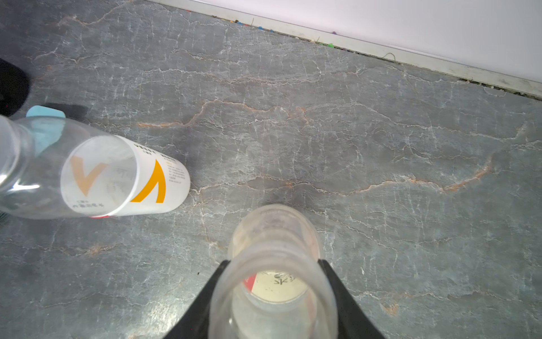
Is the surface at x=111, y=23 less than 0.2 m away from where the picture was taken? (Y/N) N
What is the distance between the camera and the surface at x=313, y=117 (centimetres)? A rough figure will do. About 27 cm from the camera.
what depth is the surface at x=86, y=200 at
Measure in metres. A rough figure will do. About 0.13 m.
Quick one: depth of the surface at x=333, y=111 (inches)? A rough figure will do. Looks like 11 in.
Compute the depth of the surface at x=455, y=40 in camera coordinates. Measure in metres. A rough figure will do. The camera is 0.24 m from the surface at x=455, y=40.
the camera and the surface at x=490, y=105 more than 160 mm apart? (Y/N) Y
